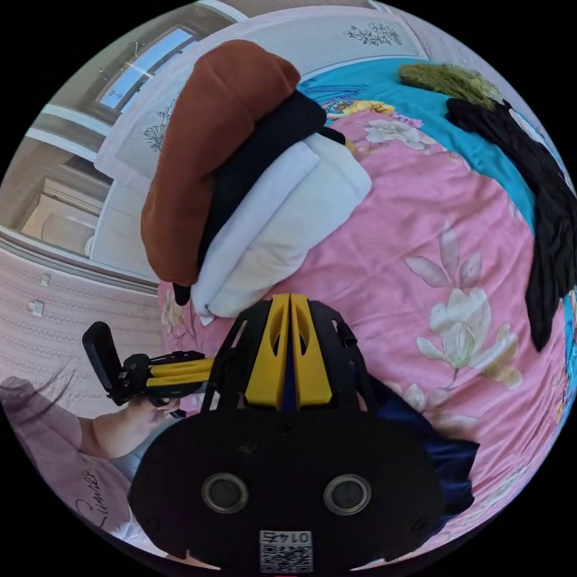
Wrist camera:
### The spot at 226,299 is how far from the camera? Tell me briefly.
Roughly 22.3 centimeters from the viewpoint.

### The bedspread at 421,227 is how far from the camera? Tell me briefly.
Roughly 15.0 centimeters from the viewpoint.

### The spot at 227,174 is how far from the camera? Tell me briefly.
Roughly 12.0 centimeters from the viewpoint.

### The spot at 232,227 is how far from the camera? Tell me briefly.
Roughly 16.1 centimeters from the viewpoint.

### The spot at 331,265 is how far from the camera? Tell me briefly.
Roughly 20.1 centimeters from the viewpoint.

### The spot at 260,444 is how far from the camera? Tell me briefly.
Roughly 3.7 centimeters from the viewpoint.

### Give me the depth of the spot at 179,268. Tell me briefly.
Somewhere near 16.3 centimeters.

